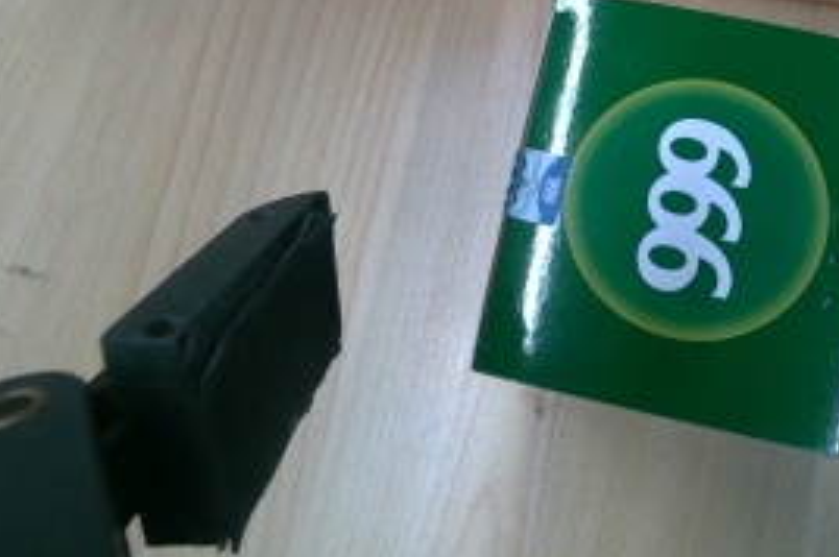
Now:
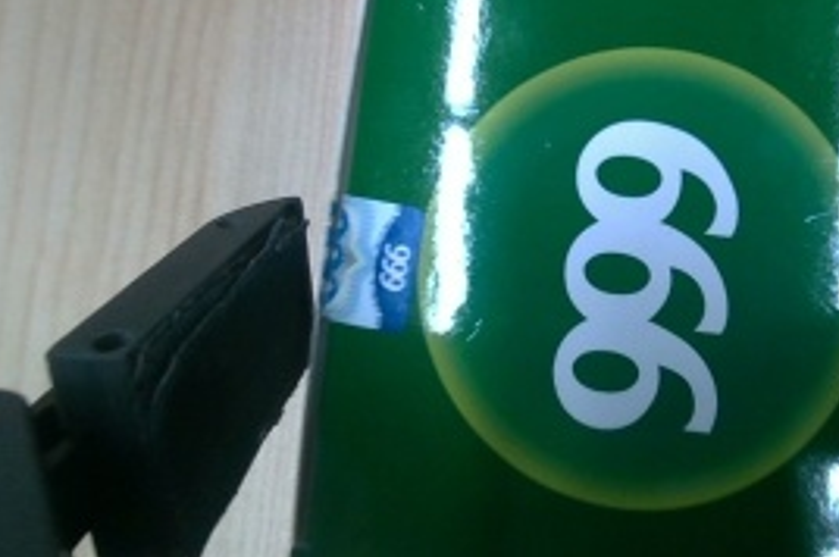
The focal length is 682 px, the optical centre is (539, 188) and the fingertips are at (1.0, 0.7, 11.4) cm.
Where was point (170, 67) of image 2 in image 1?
[370, 88]
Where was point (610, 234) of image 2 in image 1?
[675, 180]
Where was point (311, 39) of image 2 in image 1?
[468, 75]
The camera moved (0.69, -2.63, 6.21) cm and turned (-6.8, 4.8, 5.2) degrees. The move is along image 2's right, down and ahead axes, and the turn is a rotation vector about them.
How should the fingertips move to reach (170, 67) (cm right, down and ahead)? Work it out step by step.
Match in image 1: (370, 88)
Lens distortion: small
With the camera's turn undone = (370, 88) rotated by (6.8, -4.8, -5.2) degrees = (290, 19)
Parallax in x = 290 − 170 = 120 px
Pixels from centre = 290 − 539 = -249 px
Depth = (focal length × move right − pixels from centre × move ahead) / parallax = (682 × 0.69 − (-249) × 6.21) / 120 = (470.58 − (-1546.29)) / 120 = 2016.87 / 120 = 16.8 cm
Right of the camera = (x − centre x) × depth / focal length = (170 − 539) × 16.8 / 682 = -9.1 cm
Down from the camera = (y − centre y) × depth / focal length = (67 − 188) × 16.8 / 682 = -3.0 cm
Offset = (right, down, depth) − fingertips = (-9.1, -3.0, 16.8) − (1.0, 0.7, 11.4) = (-10.1, -3.7, 5.4) cm
Would closing now pinch that exact spot? no
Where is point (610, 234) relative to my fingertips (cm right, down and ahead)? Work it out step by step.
Match in image 1: (675, 180)
Lens distortion: small
With the camera's turn undone = (675, 180) rotated by (6.8, -4.8, -5.2) degrees = (612, 90)
Parallax in y = 90 − 234 = -144 px
Pixels from centre = 90 − 188 = -98 px
Depth = (focal length × move down − pixels from centre × move ahead) / parallax = (682 × (-2.63) − (-98) × 6.21) / (-144) = (-1793.66 − (-608.58)) / (-144) = -1185.08 / (-144) = 8.2 cm
Right of the camera = (x − centre x) × depth / focal length = (610 − 539) × 8.2 / 682 = 0.9 cm
Down from the camera = (y − centre y) × depth / focal length = (234 − 188) × 8.2 / 682 = 0.6 cm
Offset = (right, down, depth) − fingertips = (0.9, 0.6, 8.2) − (1.0, 0.7, 11.4) = (-0.1, -0.1, -3.2) cm
Would closing now pinch that exact spot? maybe
